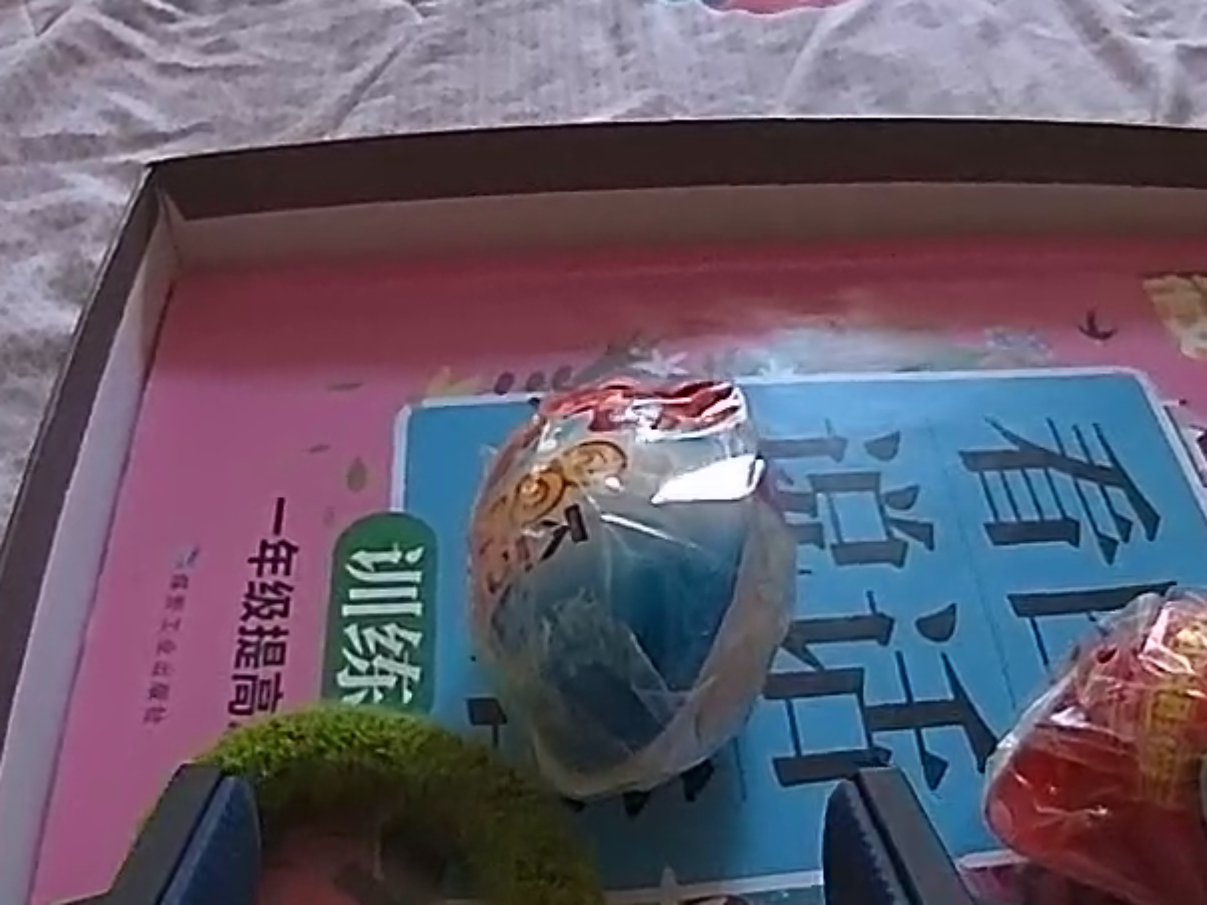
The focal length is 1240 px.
Is the pink book the wrong answer to 'which is more to the left in this image, the pink book or the blue wrapped toy egg at (634, 584)?'
=> No.
Assuming x increases rightward, does the pink book have a smaller x-coordinate than the image's centre pixel?
=> Yes.
A robot ignoring depth compares the image sizes of the red-and-blue wrapped egg at (1154, 784) and the pink book. Would it overestimate or underestimate the true size of the red-and-blue wrapped egg at (1154, 784) relative to the pink book?
=> Overestimate.
To set a block down between the blue wrapped toy egg at (634, 584) and the red-and-blue wrapped egg at (1154, 784) in the image, which side of the blue wrapped toy egg at (634, 584) should it go on, right or left?
=> Right.
